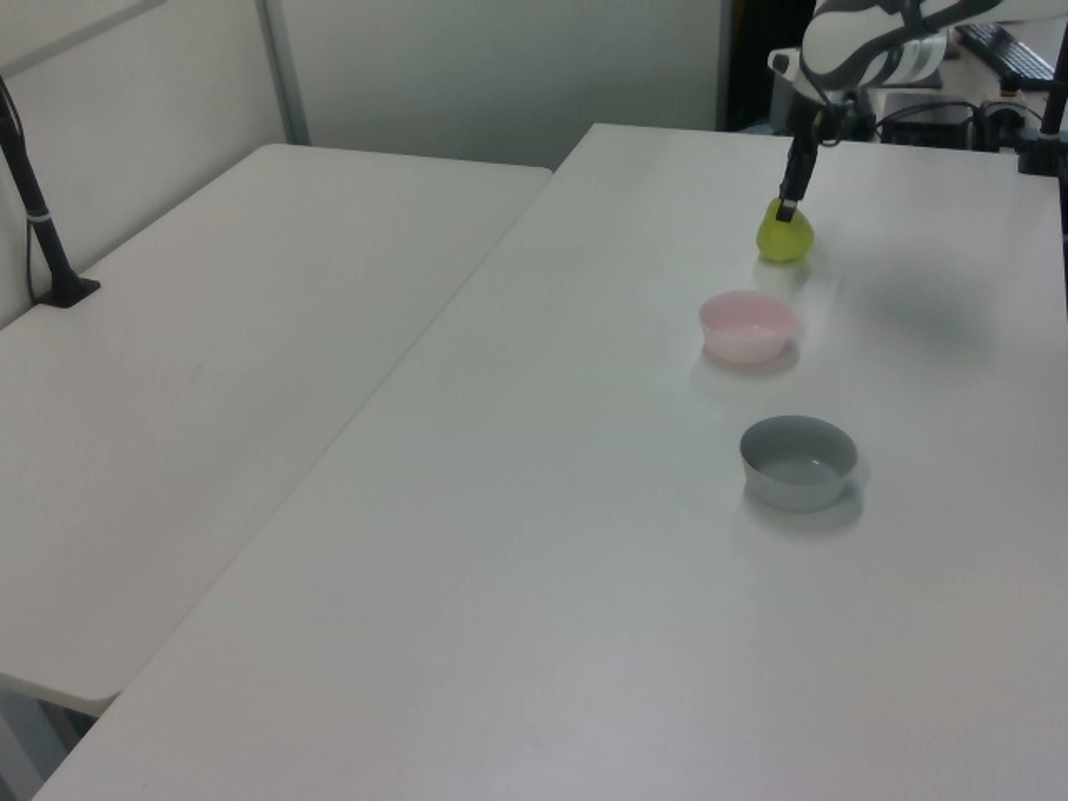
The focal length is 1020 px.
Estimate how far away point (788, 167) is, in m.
1.366
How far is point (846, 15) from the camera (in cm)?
112.2
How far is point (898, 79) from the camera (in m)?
1.190
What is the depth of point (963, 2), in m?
1.019
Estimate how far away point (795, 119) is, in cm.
133.1
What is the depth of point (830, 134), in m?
1.330
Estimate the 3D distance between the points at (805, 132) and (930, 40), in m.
0.199
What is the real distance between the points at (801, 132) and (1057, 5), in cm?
37.5
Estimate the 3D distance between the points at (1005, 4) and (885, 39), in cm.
12.4
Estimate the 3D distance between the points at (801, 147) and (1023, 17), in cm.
35.2
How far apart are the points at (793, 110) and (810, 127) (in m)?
0.032
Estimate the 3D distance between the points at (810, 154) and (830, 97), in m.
0.080
